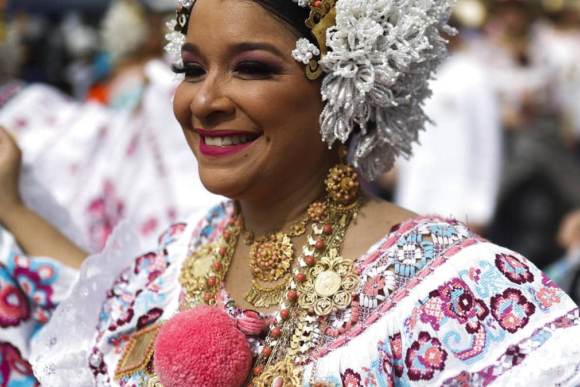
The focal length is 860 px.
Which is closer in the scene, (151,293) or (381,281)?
(381,281)

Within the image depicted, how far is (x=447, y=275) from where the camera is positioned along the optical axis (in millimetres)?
1607

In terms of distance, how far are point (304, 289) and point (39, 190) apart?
3.88ft

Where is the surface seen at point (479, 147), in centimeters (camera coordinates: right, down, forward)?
(163, -39, 726)

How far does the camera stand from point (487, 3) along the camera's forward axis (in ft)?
36.9

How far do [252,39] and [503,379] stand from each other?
81cm

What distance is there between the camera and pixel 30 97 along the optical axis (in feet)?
11.9

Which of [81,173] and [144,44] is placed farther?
[144,44]

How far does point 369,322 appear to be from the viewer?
1.64 m

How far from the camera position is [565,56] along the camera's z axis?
10.3 meters

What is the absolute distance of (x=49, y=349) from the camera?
200 centimetres

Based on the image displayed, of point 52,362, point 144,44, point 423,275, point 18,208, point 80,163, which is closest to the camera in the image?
point 423,275

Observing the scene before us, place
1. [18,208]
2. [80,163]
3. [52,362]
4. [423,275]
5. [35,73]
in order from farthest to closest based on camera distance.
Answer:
[35,73] → [80,163] → [18,208] → [52,362] → [423,275]

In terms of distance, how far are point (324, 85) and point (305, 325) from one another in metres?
0.49

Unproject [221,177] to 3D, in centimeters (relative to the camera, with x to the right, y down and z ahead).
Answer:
(-14, -3, 175)

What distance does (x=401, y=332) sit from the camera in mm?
1602

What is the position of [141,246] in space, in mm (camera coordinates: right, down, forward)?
(-401, 146, 2409)

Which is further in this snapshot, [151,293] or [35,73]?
[35,73]

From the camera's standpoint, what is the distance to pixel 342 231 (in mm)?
1812

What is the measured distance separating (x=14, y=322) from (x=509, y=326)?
133 centimetres

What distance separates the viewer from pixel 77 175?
3713mm

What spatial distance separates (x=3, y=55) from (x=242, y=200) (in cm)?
253

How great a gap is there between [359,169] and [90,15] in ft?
42.3
